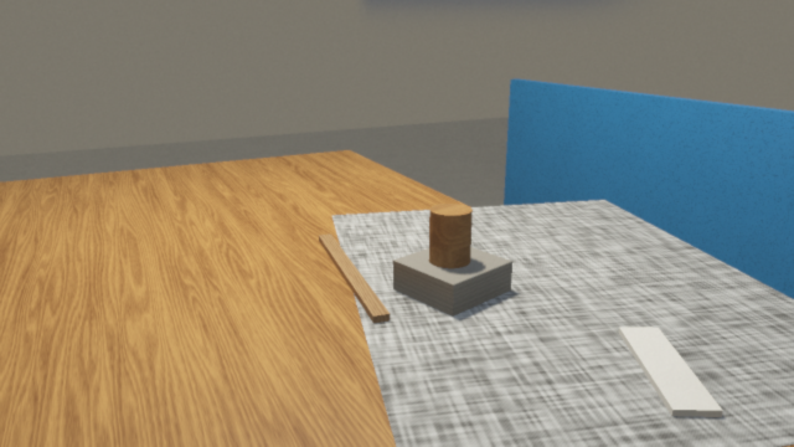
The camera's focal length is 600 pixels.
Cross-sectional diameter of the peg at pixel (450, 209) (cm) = 3
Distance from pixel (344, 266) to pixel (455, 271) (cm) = 12
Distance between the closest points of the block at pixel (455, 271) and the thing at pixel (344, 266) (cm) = 2
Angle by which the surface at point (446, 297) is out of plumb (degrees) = 0
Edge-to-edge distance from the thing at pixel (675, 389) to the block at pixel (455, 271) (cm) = 10
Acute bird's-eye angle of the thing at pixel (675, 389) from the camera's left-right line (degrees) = 88
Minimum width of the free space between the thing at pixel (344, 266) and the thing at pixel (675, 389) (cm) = 17
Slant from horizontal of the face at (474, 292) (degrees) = 90
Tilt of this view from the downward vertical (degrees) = 72
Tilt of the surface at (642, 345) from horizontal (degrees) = 0
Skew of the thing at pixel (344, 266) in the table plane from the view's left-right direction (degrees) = 71
